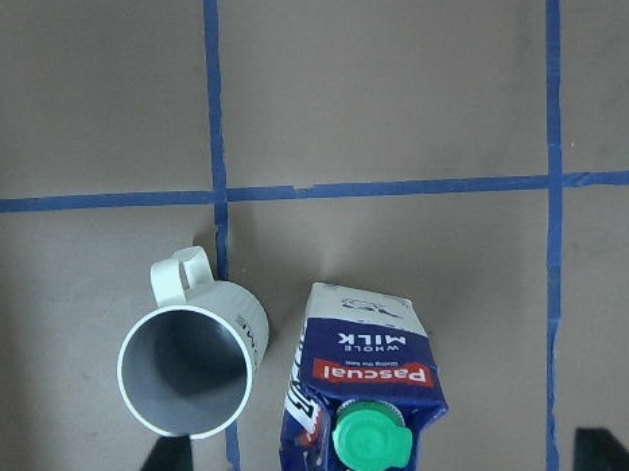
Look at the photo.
depth of the spot at pixel (341,256) ... 46.6 centimetres
sensor-to-spot at pixel (578,296) distance ... 46.1 centimetres
camera-to-spot at pixel (430,405) distance ... 28.6 centimetres
the spot at pixel (259,4) camera depth ... 44.5 centimetres
the spot at pixel (195,167) range from camera ... 46.3 centimetres
the spot at pixel (30,43) camera depth ... 45.7 centimetres
viewer distance to the spot at pixel (120,205) ... 47.0 centimetres
